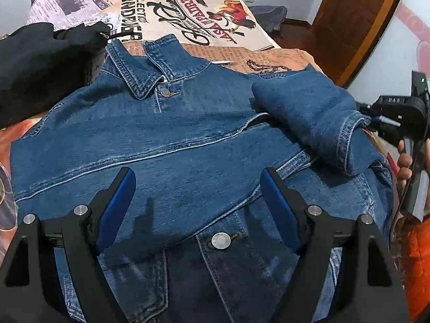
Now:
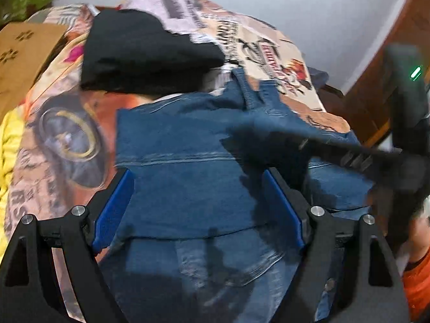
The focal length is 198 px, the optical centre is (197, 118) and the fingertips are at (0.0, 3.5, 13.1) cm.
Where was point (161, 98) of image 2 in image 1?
[49, 111]
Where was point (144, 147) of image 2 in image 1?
[27, 178]
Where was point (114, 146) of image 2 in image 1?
[10, 184]
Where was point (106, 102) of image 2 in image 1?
[4, 140]
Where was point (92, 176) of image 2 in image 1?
[5, 218]
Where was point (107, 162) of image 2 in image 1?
[13, 200]
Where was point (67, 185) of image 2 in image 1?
out of view
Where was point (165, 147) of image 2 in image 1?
[46, 171]
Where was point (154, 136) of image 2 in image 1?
[37, 161]
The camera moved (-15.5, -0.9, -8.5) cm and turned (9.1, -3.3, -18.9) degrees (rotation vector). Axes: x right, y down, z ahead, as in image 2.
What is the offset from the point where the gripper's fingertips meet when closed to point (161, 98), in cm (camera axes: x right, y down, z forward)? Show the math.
Match in image 1: (49, 111)
Lens distortion: too large to triangulate
Depth: about 36.3 cm
Right of the camera: about -6.8 cm
Down from the camera: about -3.8 cm
From the fingertips = (right, down, depth) - fingertips = (-6.8, -3.8, 36.3) - (0.0, 3.5, 13.1) = (-6.8, -7.3, 23.2) cm
If I closed now, would that point be between the fingertips? no
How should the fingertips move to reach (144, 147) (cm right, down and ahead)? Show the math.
Match in image 1: (27, 178)
Lens distortion: too large to triangulate
Depth: about 26.8 cm
Right of the camera: about -7.5 cm
Down from the camera: about 4.0 cm
From the fingertips = (right, down, depth) - fingertips = (-7.5, 4.0, 26.8) - (0.0, 3.5, 13.1) = (-7.5, 0.5, 13.7) cm
If I closed now, would that point be between the fingertips? no
